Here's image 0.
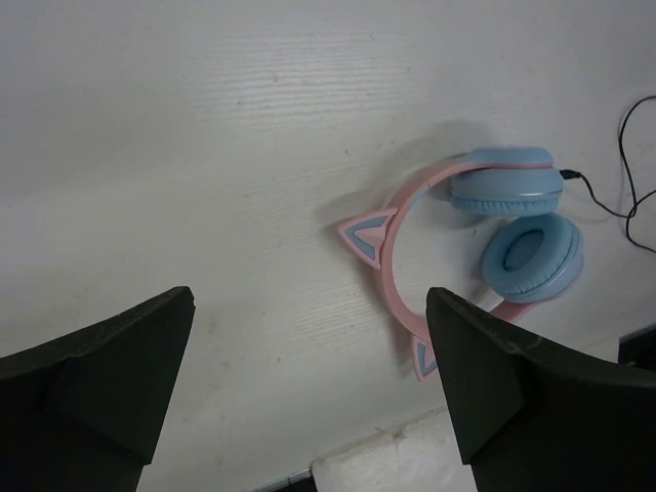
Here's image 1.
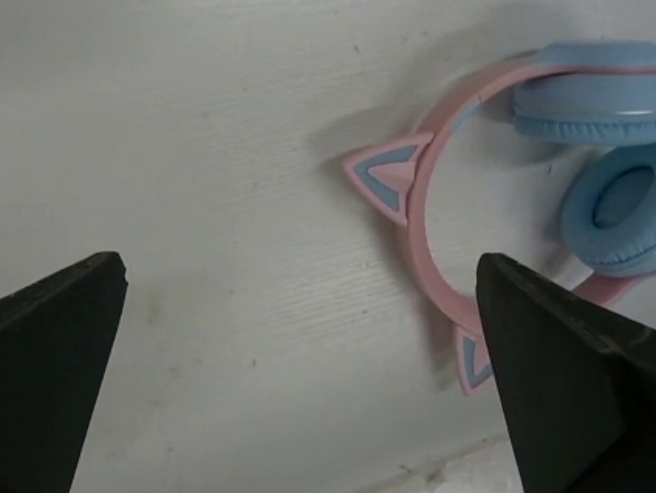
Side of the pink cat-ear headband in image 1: right.
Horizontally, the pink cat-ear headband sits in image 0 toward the right.
